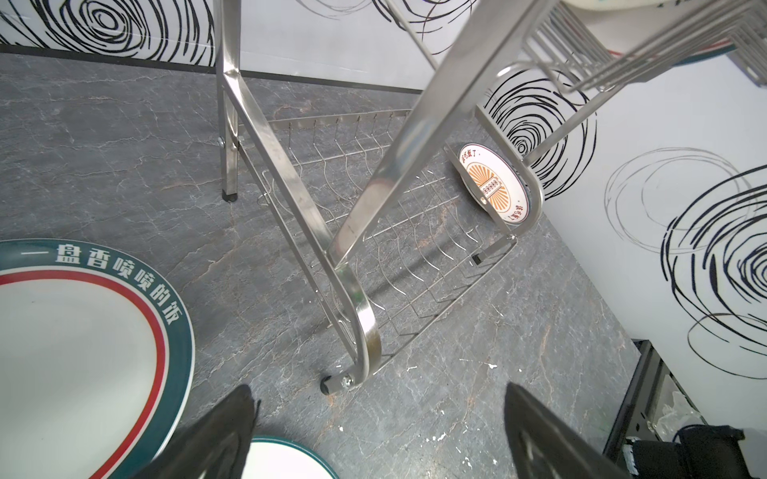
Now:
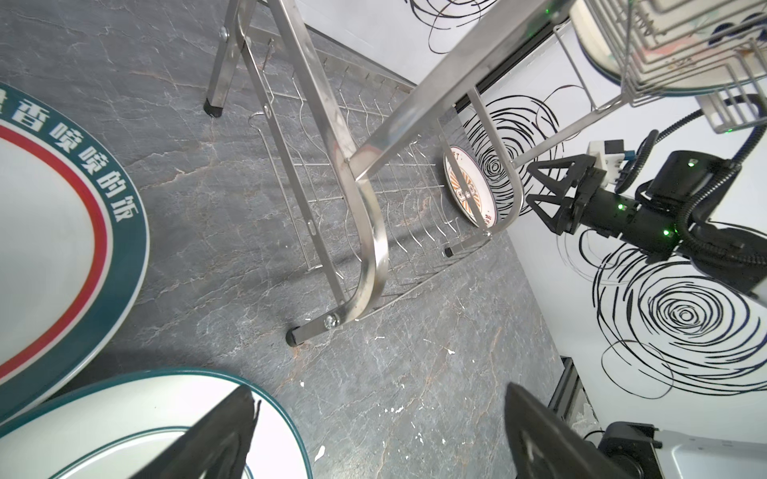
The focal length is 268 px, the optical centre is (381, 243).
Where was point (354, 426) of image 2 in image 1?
[396, 460]
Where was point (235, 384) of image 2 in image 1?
[279, 445]
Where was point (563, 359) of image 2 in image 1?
[638, 344]
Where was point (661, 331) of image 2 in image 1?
[762, 298]
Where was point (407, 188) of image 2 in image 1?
[420, 209]
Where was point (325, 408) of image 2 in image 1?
[366, 448]
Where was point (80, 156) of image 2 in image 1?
[135, 278]
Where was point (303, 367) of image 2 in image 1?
[340, 412]
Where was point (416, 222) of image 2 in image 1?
[436, 239]
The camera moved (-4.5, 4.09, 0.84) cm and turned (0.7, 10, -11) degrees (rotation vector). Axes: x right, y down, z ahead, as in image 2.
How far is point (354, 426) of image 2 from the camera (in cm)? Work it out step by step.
Match in image 1: (396, 460)
Lens distortion: small, but non-square pixels can throw off triangulation
Depth: about 25.5 cm
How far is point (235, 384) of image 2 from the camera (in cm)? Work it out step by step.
Match in image 1: (279, 445)
Lens distortion: small, but non-square pixels can throw off triangulation
Depth: about 18.6 cm
